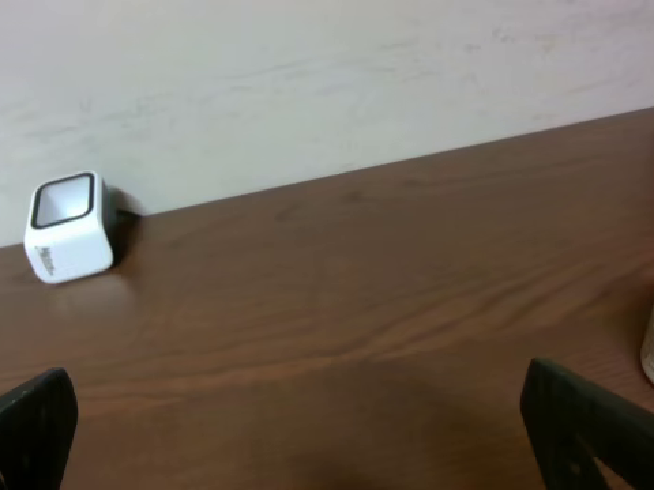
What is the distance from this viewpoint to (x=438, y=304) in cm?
37.4

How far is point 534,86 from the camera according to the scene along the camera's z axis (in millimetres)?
616

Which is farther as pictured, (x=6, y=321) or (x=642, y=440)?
(x=6, y=321)

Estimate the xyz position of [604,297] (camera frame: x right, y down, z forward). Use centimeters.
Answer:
(21.1, 4.0, 35.4)

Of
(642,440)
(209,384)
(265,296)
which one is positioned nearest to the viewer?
(642,440)

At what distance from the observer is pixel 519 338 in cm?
33.0

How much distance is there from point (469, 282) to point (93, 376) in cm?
33.1

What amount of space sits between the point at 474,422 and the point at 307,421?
10.5 cm

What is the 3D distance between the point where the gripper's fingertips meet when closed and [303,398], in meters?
0.227

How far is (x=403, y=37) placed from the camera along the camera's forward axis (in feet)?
1.816

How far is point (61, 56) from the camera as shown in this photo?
1.625 ft

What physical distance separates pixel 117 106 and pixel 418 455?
0.513 meters

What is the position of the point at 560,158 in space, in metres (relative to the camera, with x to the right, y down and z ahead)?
(0.289, -0.108, 0.571)

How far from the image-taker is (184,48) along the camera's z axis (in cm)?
51.6

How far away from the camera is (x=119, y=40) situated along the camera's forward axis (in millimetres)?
498

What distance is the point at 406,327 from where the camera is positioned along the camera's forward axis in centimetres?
35.5

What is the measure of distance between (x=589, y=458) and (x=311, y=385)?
0.249m

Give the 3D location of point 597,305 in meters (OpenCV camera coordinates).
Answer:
(0.203, 0.046, 0.348)

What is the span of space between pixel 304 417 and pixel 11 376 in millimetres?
275

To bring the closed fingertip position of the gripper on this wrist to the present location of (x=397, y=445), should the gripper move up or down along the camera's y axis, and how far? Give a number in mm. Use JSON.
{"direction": "down", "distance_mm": 87}

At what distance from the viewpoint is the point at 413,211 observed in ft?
1.681

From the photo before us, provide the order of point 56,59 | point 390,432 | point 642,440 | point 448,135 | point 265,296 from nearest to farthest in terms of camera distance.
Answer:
point 642,440
point 390,432
point 265,296
point 56,59
point 448,135

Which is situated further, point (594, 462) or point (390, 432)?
point (390, 432)

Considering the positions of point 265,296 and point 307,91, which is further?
point 307,91

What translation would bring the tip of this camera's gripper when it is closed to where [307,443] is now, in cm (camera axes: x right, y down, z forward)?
(-0.5, 9.1, 18.5)

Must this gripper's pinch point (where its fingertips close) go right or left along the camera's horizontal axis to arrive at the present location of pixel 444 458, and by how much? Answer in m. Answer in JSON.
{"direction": "right", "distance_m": 0.075}

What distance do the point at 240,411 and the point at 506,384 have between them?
0.588 feet
